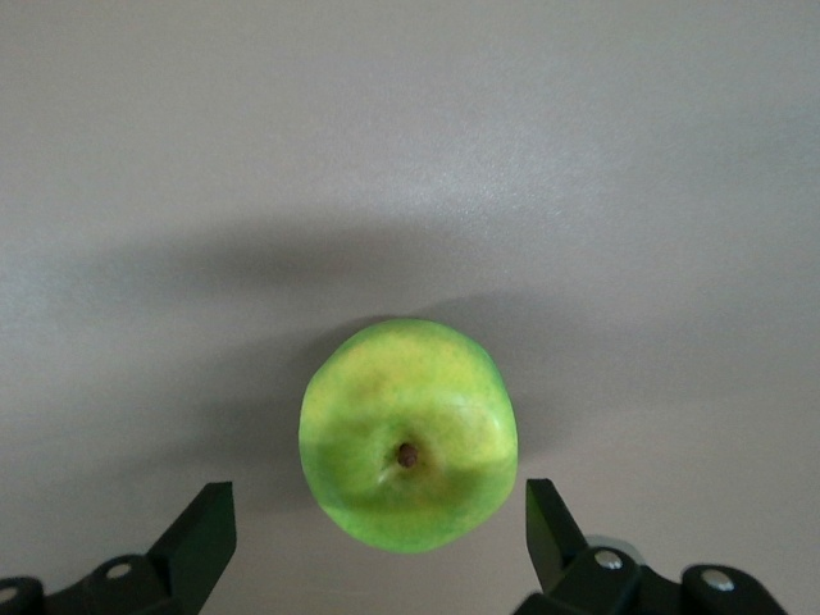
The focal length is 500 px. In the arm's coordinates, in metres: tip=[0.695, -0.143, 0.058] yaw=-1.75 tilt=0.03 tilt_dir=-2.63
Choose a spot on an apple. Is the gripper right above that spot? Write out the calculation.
Apple: at (408, 436)
Spot straight below the gripper: (380, 489)
Error right in the image ~ 0.009 m
Error up in the image ~ 0.018 m
Image right, in the arm's axes = (cos(yaw), sin(yaw)) = (cos(-1.75), sin(-1.75)) = (-0.178, -0.984)
Image up, in the arm's axes = (-sin(yaw), cos(yaw)) = (0.984, -0.178)
Move = error right * image right + error up * image up = 0.009 * (-0.178, -0.984) + 0.018 * (0.984, -0.178) = (0.016, -0.012) m
Target = tip + move = (0.695, -0.143) + (0.016, -0.012) = (0.711, -0.155) m
Length of the move = sqrt(0.016**2 + (-0.012)**2) = 0.02000 m
Lined up (within 0.02 m)? 0.02000 >= 0.02, so no
